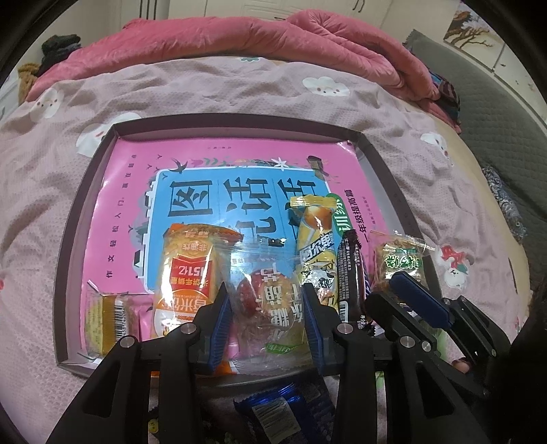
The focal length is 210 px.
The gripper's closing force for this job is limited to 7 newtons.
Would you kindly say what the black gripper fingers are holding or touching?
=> A clear plastic packet
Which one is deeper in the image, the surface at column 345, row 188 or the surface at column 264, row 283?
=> the surface at column 345, row 188
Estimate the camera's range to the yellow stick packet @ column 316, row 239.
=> 0.149 m
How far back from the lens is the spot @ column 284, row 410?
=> 0.093 m
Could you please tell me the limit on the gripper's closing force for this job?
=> The gripper's closing force is limited to 7 newtons.
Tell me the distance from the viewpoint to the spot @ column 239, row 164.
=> 0.197 m
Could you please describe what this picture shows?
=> A black gripper reaches into a dark-rimmed box with a pink and blue bottom that holds several snack packets, set on a pale patterned fabric.
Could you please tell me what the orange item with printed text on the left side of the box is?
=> A snack packet
